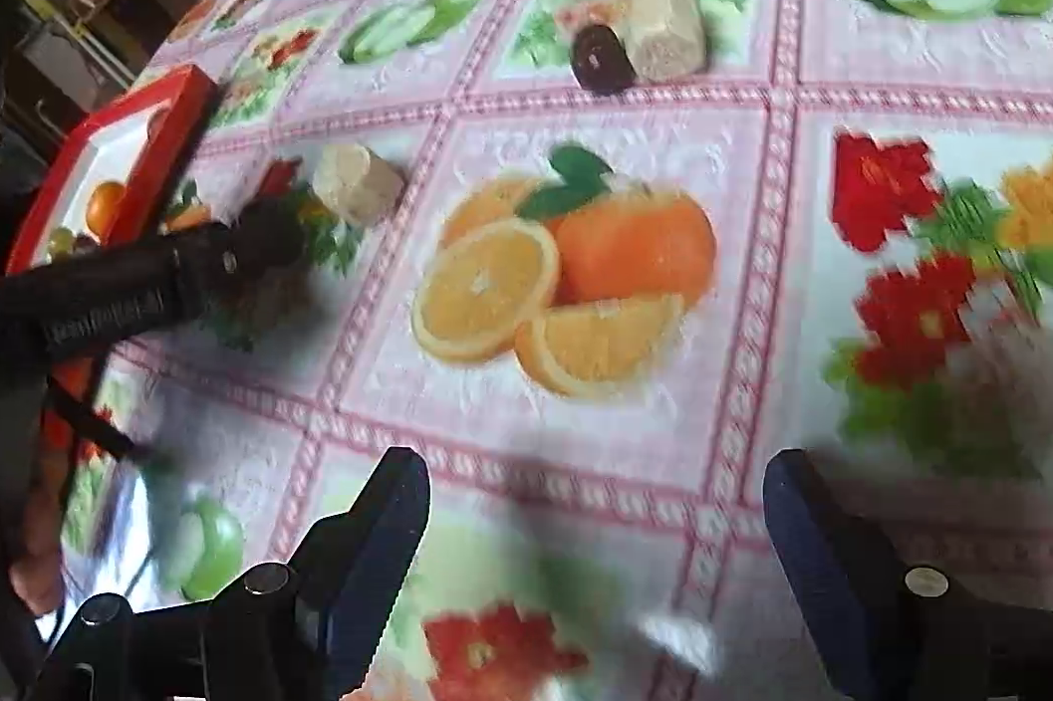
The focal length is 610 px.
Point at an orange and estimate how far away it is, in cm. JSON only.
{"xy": [646, 239], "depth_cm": 16.4}
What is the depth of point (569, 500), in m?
0.14
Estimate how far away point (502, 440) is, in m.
0.15
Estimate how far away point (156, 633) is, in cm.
6.1
